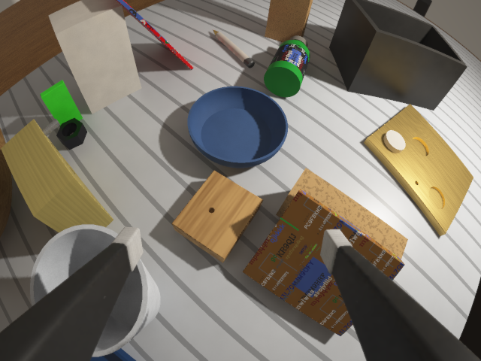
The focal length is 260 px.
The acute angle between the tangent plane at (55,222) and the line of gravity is 0°.
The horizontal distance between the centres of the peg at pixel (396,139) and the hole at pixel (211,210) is 250 mm.
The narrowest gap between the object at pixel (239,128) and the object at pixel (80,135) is 130 mm.
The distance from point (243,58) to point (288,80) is 89 mm.
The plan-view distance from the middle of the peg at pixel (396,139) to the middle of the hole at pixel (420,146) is 54 mm.
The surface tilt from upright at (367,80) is 0°.
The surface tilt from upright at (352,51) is 0°.
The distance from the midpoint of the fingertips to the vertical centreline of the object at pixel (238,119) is 158 mm.
